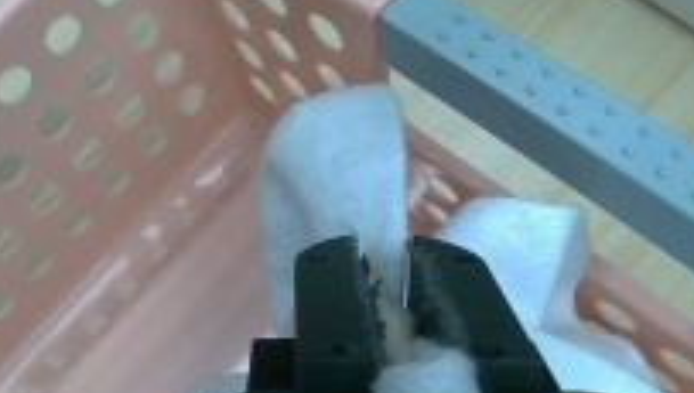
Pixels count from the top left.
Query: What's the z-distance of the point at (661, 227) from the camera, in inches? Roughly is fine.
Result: 5 in.
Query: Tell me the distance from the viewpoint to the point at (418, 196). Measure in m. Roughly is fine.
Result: 0.18 m.
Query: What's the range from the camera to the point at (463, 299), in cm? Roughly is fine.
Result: 10 cm.
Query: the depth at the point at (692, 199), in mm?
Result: 112 mm.
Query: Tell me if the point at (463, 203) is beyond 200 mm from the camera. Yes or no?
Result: No.
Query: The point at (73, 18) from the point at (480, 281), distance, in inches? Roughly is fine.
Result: 4 in.
